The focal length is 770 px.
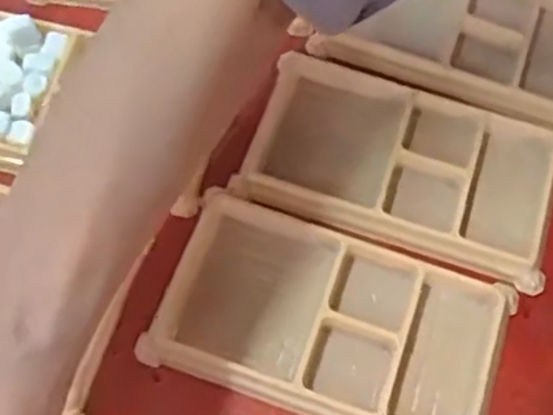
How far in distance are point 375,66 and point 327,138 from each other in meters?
0.042

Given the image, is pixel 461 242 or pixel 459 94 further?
pixel 459 94

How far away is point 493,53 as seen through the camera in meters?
0.374

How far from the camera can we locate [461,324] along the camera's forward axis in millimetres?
314

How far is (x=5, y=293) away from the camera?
0.707 ft

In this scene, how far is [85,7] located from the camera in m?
0.372

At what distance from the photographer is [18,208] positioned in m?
0.226

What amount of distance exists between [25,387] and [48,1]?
229mm

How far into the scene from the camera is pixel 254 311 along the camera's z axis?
321 millimetres

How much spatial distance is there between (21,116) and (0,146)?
0.054ft

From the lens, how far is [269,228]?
330mm

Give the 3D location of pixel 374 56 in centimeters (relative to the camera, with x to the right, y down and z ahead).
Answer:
(4.6, -7.1, 36.1)

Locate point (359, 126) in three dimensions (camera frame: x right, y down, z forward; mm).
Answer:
(38, -37, 352)

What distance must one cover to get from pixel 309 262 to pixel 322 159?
1.94 inches

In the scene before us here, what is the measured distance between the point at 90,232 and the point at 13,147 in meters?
0.136

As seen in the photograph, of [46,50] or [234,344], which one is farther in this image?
[46,50]

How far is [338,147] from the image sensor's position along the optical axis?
348mm

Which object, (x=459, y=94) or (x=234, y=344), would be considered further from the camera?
(x=459, y=94)

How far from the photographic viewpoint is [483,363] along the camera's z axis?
0.308m

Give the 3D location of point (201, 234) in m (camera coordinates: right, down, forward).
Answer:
(-0.032, 0.012, 0.329)
